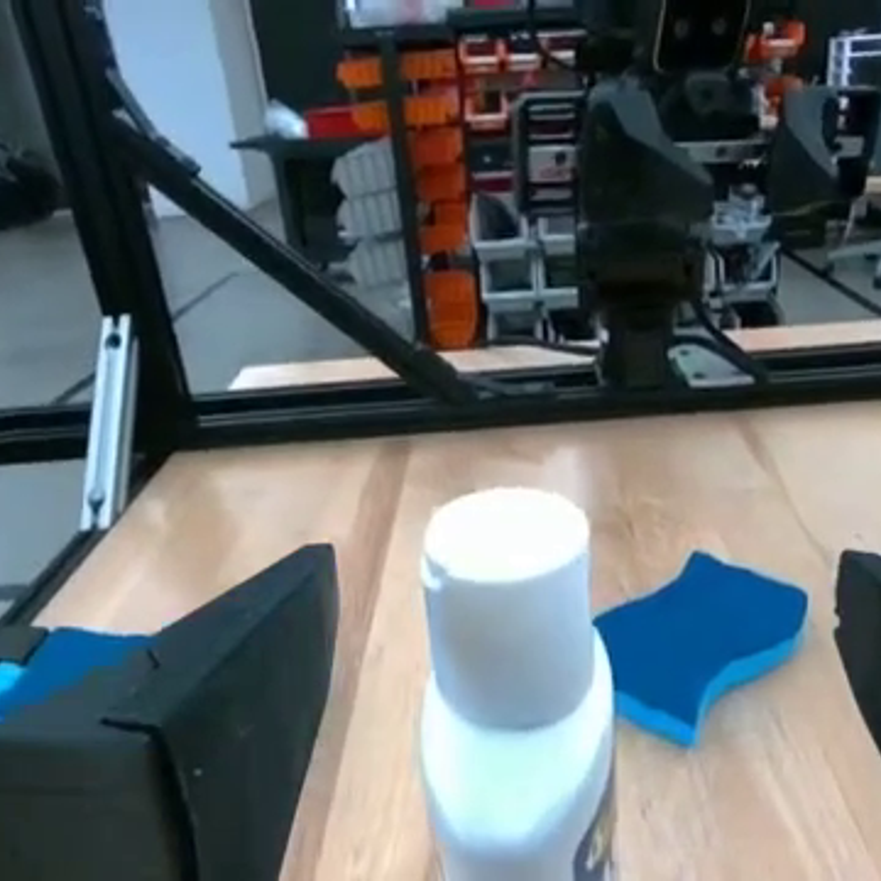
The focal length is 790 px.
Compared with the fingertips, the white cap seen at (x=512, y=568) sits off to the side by 11 mm to the left.
